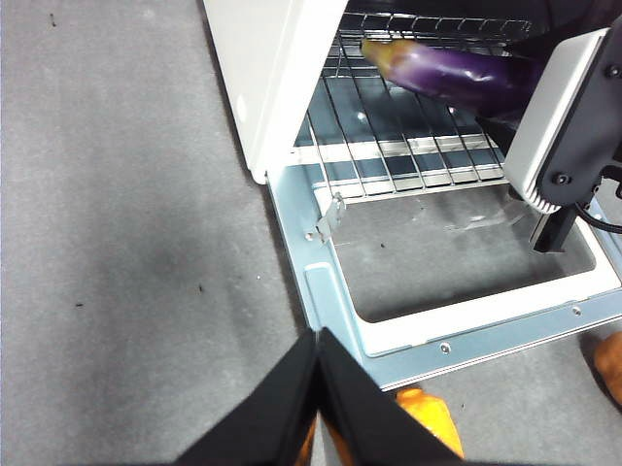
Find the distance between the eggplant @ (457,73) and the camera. 26.6 centimeters.
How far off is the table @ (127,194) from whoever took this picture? 32.1 centimeters.
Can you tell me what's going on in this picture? A dark gripper is at an eggplant by the wire rack of a small oven with its door open, on a dark grey surface with some orange objects nearby.
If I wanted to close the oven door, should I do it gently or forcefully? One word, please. Gently
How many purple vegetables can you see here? Just one
